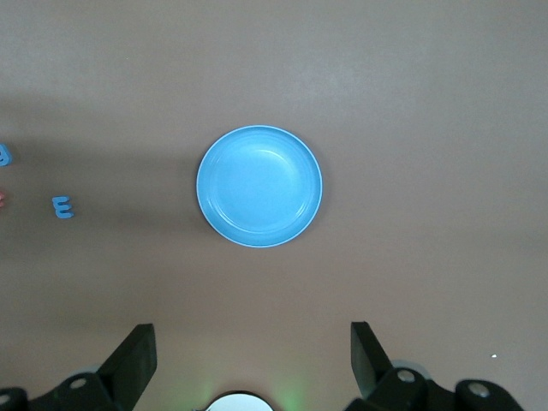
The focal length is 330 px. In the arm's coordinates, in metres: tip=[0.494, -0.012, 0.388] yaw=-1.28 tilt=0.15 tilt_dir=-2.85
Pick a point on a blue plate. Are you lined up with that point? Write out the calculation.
Blue plate: at (259, 175)
Going straight down, the gripper lands at: (266, 181)
Offset right in the image ≈ -0.010 m
Offset up in the image ≈ 0.009 m
Image right, in the arm's axes = (cos(yaw), sin(yaw)) = (cos(-1.28), sin(-1.28)) = (0.287, -0.958)
Image up, in the arm's axes = (-sin(yaw), cos(yaw)) = (0.958, 0.287)
Move = offset right * image right + offset up * image up = -0.010 * (0.287, -0.958) + 0.009 * (0.958, 0.287) = (0.006, 0.012) m
Target = tip + move = (0.494, -0.012) + (0.006, 0.012) = (0.500, 0.000) m
Length of the move = sqrt(0.006^2 + 0.012^2) = 0.013 m
Lined up (within 0.02 m)? 0.013 < 0.02, so yes
